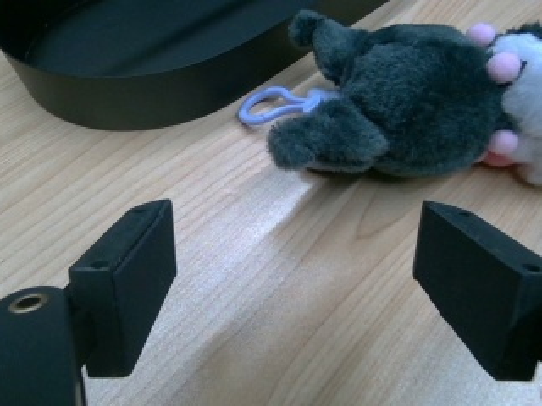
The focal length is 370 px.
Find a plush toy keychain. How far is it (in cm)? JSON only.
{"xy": [449, 98], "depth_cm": 12.6}
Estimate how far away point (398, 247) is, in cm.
14.0
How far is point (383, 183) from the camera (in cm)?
15.8
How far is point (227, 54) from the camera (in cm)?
17.0
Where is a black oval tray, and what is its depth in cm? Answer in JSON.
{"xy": [127, 63], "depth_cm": 20.7}
